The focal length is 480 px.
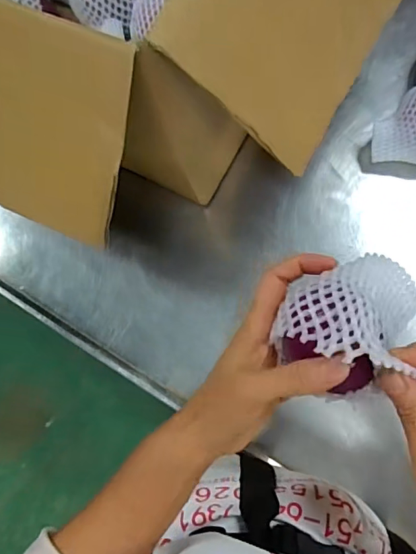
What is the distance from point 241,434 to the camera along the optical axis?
28.6cm

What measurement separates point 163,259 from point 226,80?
26.3cm

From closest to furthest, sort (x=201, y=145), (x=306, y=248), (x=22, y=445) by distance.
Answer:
(x=201, y=145), (x=306, y=248), (x=22, y=445)

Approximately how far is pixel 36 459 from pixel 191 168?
1189mm

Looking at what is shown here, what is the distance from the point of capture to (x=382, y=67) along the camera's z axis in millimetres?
590

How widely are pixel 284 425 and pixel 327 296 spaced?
14.08 inches

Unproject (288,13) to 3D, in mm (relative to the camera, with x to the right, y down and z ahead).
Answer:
(60, -191, 374)

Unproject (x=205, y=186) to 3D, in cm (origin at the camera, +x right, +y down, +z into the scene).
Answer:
(-0.2, -9.7, 55.3)

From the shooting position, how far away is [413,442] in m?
0.247

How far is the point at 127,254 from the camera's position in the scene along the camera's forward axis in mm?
583

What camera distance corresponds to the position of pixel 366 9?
0.399 meters

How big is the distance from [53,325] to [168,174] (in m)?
0.230

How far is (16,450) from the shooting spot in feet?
4.580

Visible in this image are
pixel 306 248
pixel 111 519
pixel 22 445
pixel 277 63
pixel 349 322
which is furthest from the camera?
pixel 22 445

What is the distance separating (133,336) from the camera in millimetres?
569

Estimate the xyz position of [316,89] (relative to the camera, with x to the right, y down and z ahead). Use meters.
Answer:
(0.086, -0.145, 0.393)

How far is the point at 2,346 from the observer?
147.1 cm

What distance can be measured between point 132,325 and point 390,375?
373mm

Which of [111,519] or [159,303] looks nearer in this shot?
[111,519]

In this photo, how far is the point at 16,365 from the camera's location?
1.457 meters

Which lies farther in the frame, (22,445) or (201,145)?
(22,445)

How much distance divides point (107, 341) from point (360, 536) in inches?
13.49

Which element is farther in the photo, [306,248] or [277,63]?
[306,248]
